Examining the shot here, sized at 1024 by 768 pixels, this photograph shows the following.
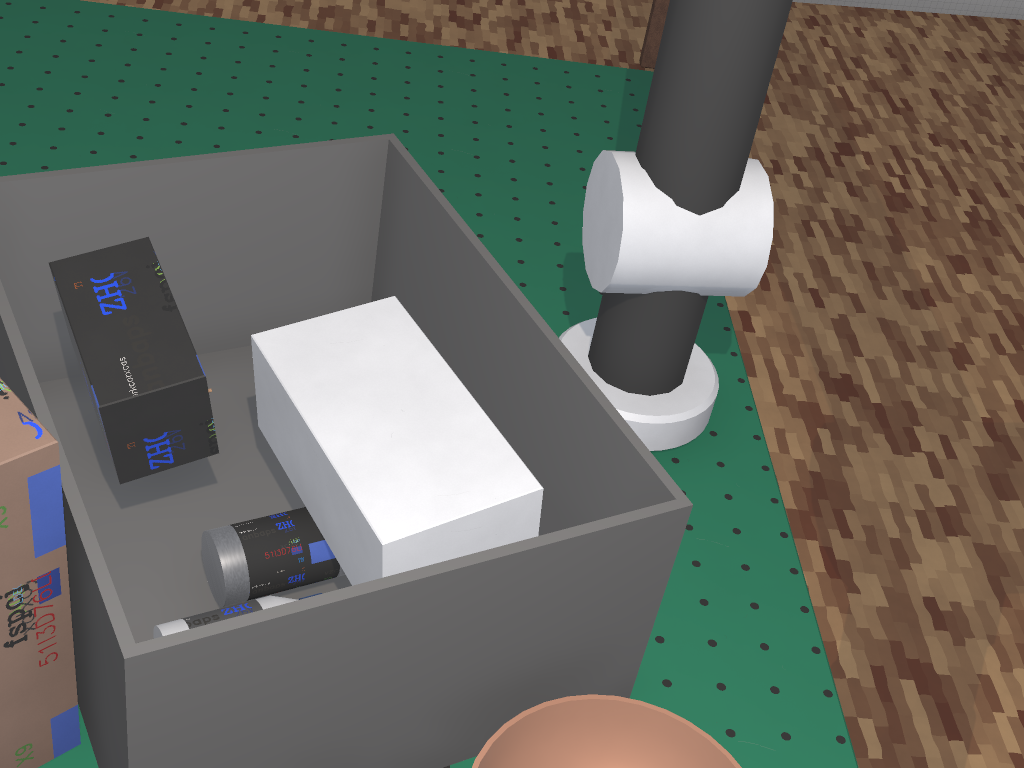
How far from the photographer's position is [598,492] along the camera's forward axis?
31.18 inches

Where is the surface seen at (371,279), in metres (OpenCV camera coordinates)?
(-0.108, -0.081, 1.044)

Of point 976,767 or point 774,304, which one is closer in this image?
point 976,767

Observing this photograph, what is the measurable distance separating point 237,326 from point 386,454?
29.0cm

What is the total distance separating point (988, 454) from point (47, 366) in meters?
1.838

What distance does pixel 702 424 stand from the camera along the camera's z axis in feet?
3.350

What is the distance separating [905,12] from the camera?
3.947 metres

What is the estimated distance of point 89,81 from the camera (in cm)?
131.0

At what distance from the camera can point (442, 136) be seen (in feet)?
4.372

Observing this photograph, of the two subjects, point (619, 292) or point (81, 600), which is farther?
point (619, 292)

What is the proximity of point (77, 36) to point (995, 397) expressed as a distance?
1.793m

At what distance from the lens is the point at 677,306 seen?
955 mm

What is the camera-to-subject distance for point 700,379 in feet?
3.380

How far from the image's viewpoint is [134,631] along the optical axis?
80.4 centimetres

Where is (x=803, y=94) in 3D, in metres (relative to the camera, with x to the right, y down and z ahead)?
(0.733, -0.728, 3.404)

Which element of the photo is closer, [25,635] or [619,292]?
[25,635]

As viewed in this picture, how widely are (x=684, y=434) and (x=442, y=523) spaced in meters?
0.324
